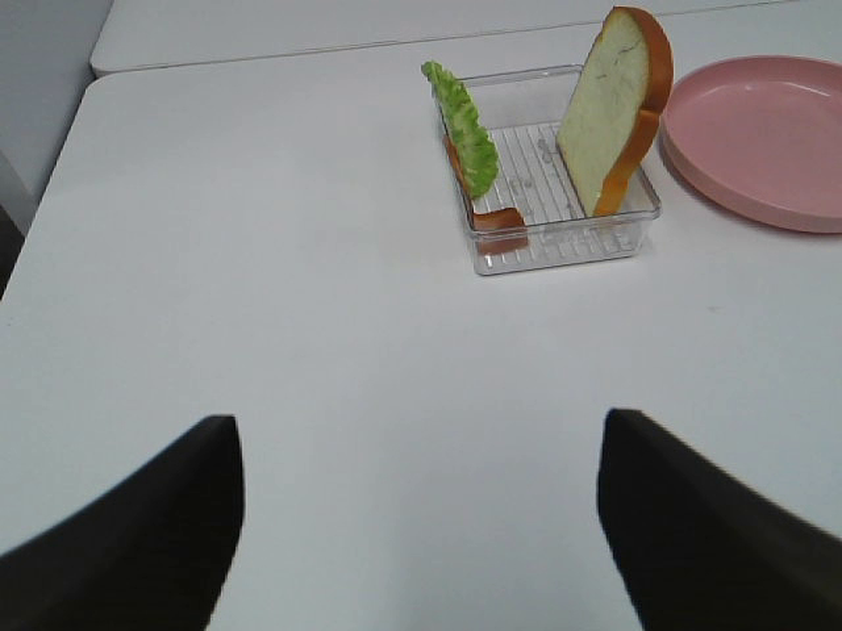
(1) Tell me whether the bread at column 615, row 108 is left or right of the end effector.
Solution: Hmm, right.
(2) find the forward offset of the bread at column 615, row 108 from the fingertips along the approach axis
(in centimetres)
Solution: About 37.0 centimeters, forward only.
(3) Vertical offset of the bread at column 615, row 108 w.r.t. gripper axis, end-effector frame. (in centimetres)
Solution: Roughly 2.7 centimeters up.
